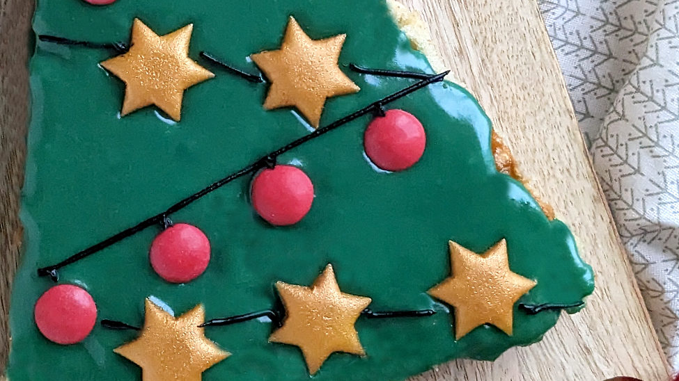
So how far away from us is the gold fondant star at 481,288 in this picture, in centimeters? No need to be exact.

approximately 40 centimeters

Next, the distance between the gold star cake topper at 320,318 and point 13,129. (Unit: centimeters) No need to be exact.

approximately 11 centimeters

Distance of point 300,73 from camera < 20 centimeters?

no

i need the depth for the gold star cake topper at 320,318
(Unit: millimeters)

approximately 399 millimeters

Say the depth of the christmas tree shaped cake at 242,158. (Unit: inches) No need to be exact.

approximately 16 inches

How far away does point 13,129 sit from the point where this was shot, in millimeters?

approximately 432 millimeters

